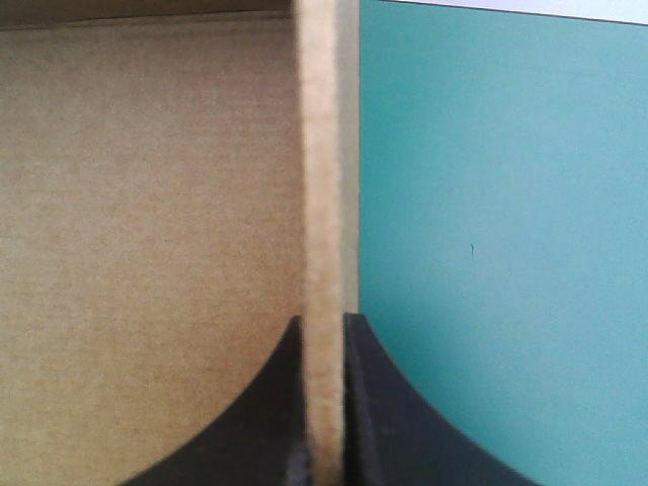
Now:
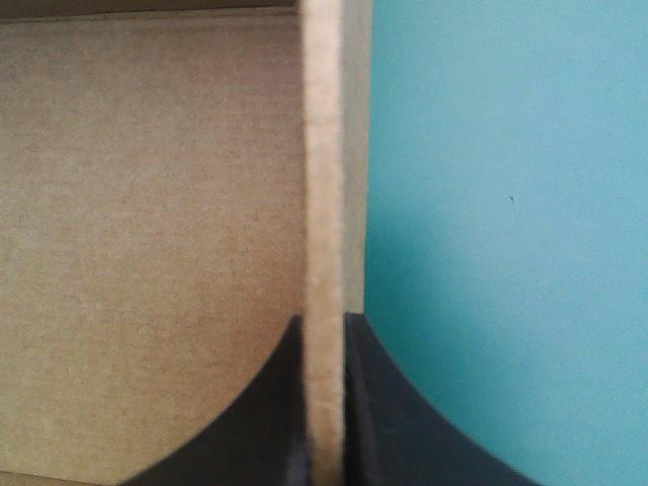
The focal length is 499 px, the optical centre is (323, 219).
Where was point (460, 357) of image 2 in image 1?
[405, 365]
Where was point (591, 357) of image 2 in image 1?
[510, 378]
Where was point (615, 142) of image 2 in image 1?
[552, 208]
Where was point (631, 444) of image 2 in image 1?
[534, 455]
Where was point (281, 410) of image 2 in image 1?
on the gripper
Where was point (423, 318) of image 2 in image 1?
[381, 330]
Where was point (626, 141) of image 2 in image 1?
[561, 208]
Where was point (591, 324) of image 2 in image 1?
[514, 351]
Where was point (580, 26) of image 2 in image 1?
[537, 115]
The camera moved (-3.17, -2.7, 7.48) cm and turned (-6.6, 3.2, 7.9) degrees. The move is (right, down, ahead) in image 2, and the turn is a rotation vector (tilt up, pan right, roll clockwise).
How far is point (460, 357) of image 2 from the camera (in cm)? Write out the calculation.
Same point in image 1: (405, 365)
Lens distortion: small
With the camera's turn undone = (405, 365) rotated by (6.6, -3.2, -7.9) degrees = (390, 293)
Disparity in x = 390 - 460 = -70 px
Pixels from centre = 390 - 323 = 67 px
Depth = (focal length * move right - pixels from centre * move ahead) / disparity = (499 * (-3.17) - 67 * 7.48) / (-70) = (-1581.83 - 501.16) / (-70) = -2082.99 / (-70) = 29.8 cm
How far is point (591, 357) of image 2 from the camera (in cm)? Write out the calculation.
Same point in image 1: (510, 378)
Lens distortion: small
With the camera's turn undone = (510, 378) rotated by (6.6, -3.2, -7.9) degrees = (490, 291)
Disparity in x = 490 - 591 = -101 px
Pixels from centre = 490 - 323 = 167 px
Depth = (focal length * move right - pixels from centre * move ahead) / disparity = (499 * (-3.17) - 167 * 7.48) / (-101) = (-1581.83 - 1249.16) / (-101) = -2830.99 / (-101) = 28.0 cm
